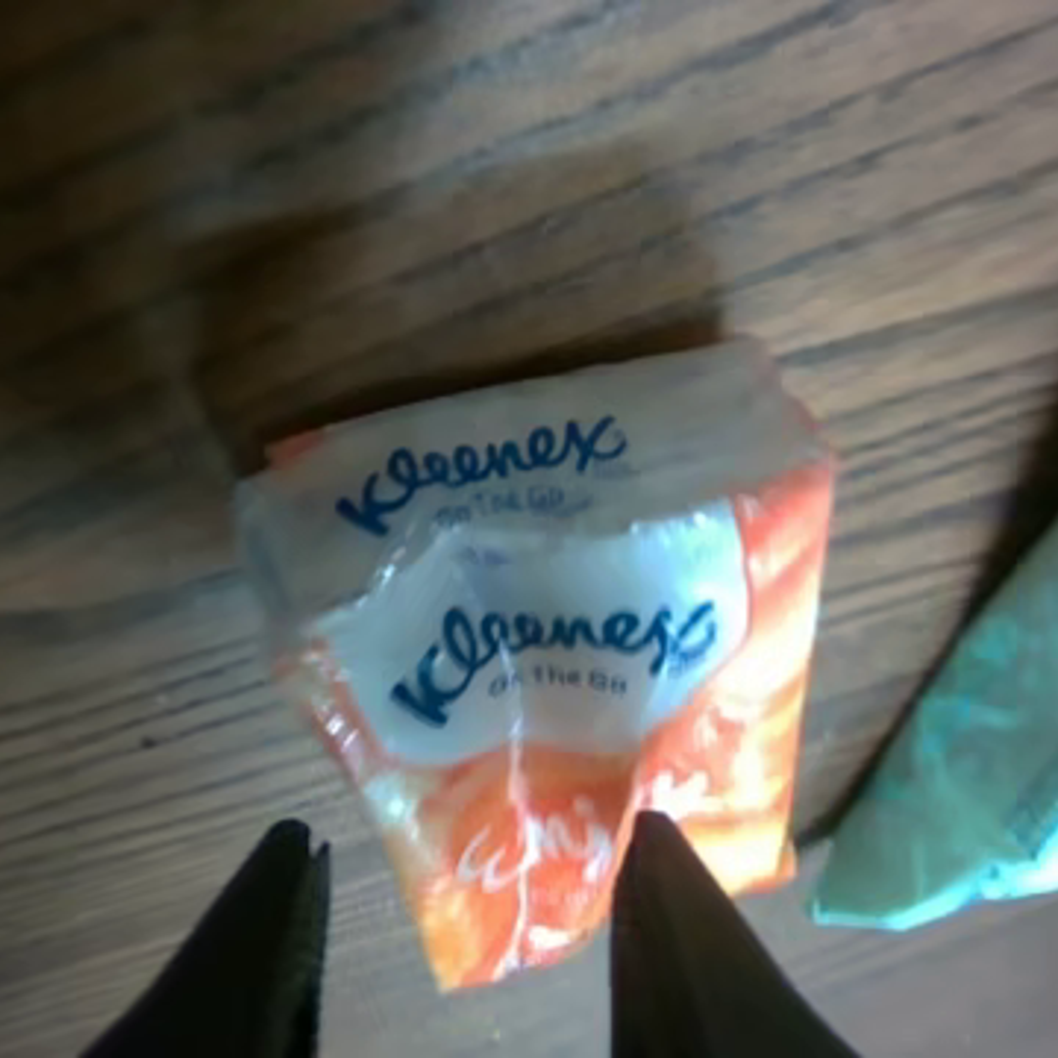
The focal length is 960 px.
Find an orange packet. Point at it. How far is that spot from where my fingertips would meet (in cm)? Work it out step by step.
Where the fingertips would meet: pixel (446, 869), depth ≈ 9.5 cm
Orange packet: pixel (533, 545), depth ≈ 8.3 cm
Forward = object depth - fingertip depth = 8.3 - 9.5 = -1.2 cm
Right of the fingertips ≈ 0.8 cm
Down from the fingertips ≈ -3.3 cm
Distance = sqrt(forward^2 + right^2 + down^2) = sqrt((-1.2)^2 + 0.8^2 + (-3.3)^2) = 3.6 cm
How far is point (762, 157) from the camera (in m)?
0.089
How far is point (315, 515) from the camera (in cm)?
8.6
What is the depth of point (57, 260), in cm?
8.2
